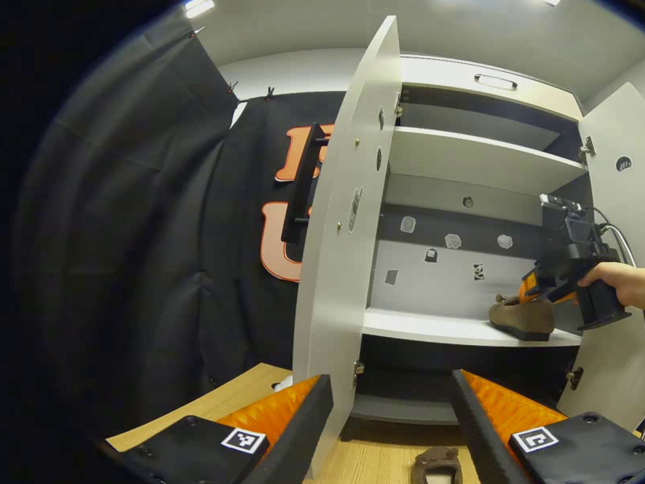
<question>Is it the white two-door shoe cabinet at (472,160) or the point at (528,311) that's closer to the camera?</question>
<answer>point at (528,311)</answer>
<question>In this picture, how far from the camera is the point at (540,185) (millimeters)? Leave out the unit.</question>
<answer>510</answer>
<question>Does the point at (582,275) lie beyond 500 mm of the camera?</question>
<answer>no</answer>
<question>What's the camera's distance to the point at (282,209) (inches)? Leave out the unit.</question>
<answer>38.5</answer>
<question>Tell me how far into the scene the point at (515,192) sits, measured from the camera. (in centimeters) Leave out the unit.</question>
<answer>59.9</answer>
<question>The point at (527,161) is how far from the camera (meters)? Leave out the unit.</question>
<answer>0.435</answer>
